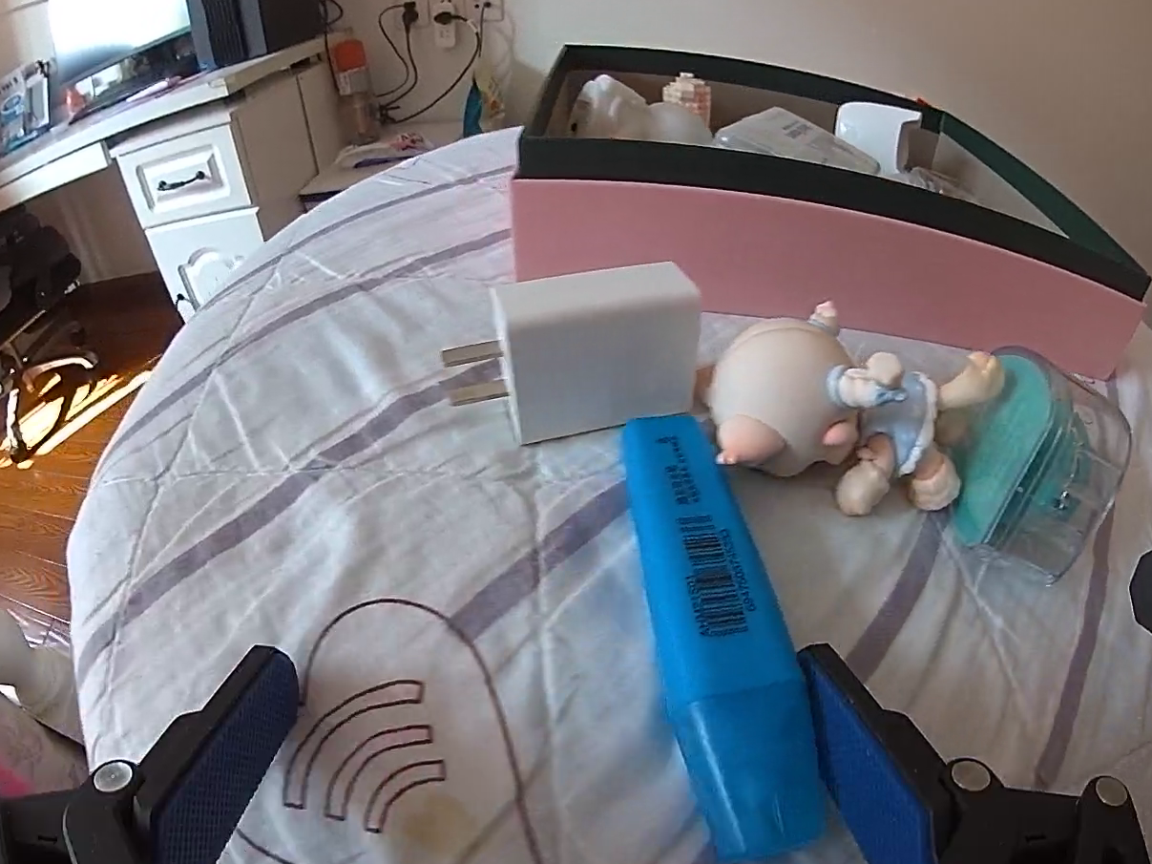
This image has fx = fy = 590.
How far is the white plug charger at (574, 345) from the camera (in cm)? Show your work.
Real span ≈ 4.1 cm
Edge pixels: (560, 276), (592, 432)
Apparent span = √((592 - 560)² + (432 - 276)²) = 159 px
Depth = focal length × real span / apparent span = 590 × 4.1 / 159 = 15.2 cm
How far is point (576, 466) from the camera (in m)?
0.147
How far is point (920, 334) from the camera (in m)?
0.187
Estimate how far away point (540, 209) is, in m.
0.174
